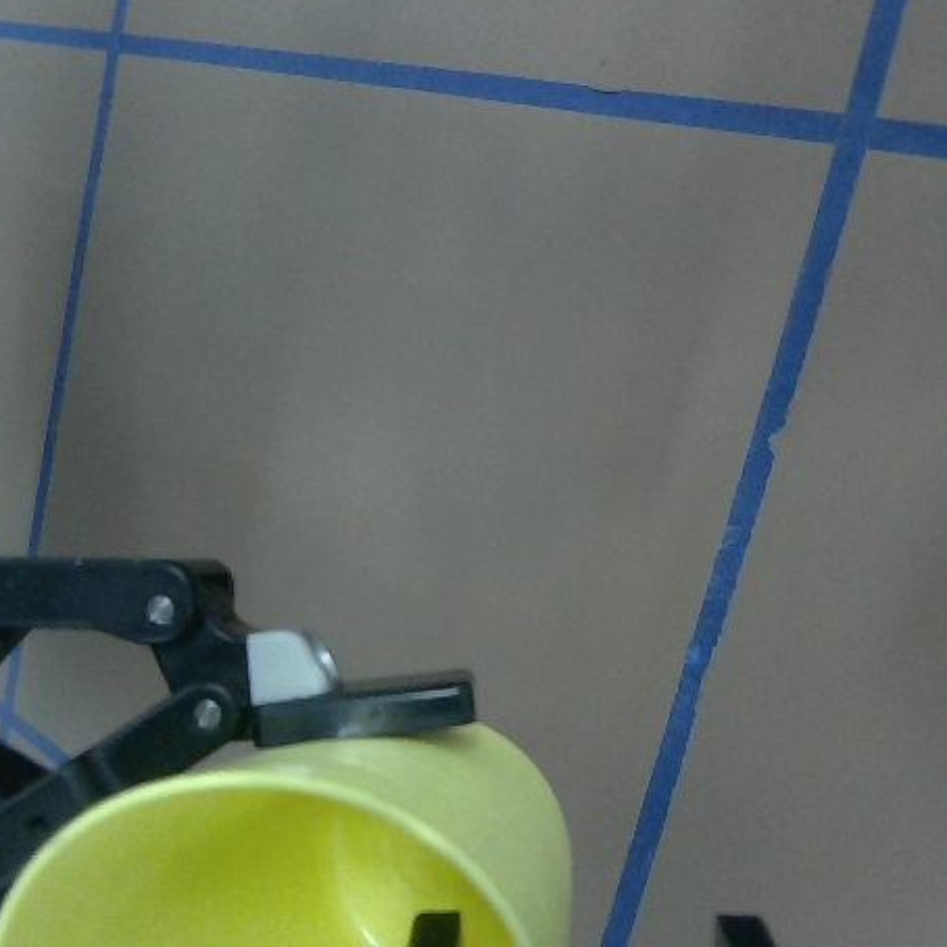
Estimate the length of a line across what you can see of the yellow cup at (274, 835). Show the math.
True size ≈ 8.2 cm
Endpoints: (57, 835), (566, 835)
Size in pixels = 566 - 57 = 509 px
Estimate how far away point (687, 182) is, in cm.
34.3
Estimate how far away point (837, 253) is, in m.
0.316
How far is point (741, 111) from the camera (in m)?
0.331
